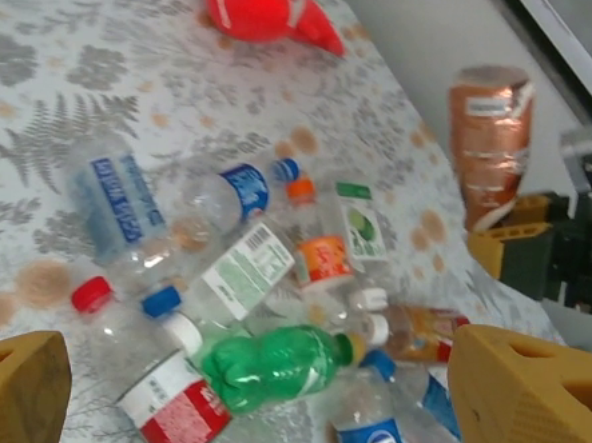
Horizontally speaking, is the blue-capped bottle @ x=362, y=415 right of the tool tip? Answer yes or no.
yes
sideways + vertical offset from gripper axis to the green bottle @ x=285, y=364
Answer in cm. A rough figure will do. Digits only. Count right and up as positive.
(3, -28)
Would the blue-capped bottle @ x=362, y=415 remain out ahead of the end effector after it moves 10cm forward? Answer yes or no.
yes
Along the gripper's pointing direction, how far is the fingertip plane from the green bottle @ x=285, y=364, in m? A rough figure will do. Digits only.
0.26
